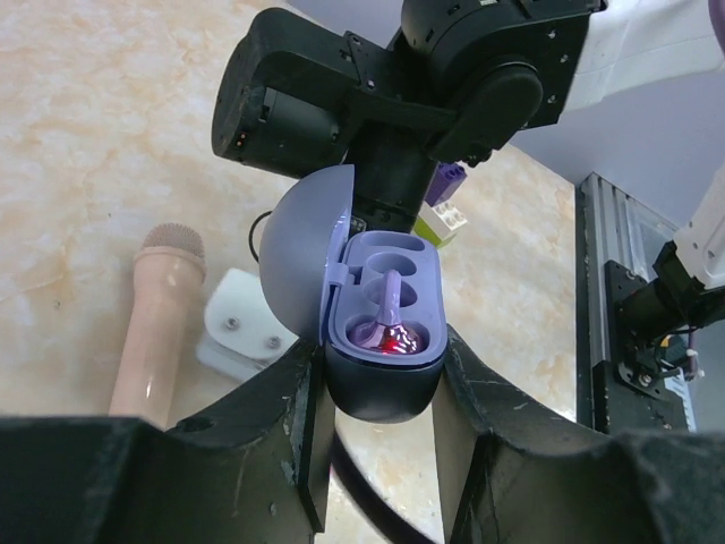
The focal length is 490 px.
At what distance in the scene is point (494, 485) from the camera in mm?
66

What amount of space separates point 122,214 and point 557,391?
434mm

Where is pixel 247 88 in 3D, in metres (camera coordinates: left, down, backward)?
(0.049, -0.078, -0.209)

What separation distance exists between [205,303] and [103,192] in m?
0.13

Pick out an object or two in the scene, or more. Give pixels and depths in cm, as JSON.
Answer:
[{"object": "open charging case", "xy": [383, 397], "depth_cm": 10.7}, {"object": "purple-and-cream block", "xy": [442, 194], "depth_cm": 49.3}, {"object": "lilac lid", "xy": [299, 255], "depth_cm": 12.2}]

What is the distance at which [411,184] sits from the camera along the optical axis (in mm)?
264

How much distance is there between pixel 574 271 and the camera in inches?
24.50

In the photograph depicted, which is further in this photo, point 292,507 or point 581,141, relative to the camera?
point 581,141

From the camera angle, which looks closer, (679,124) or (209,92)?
(209,92)

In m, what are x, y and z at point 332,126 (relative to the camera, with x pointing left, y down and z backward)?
(0.014, -0.069, -0.231)

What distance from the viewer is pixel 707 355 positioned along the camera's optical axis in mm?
634

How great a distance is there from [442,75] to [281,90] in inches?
2.75

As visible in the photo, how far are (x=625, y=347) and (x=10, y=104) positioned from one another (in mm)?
659

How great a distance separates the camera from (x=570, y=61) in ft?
0.70

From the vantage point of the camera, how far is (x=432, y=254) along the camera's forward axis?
0.447 feet

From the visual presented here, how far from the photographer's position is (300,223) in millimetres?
125

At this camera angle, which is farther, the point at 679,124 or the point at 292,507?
the point at 679,124

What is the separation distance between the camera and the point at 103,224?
385 mm
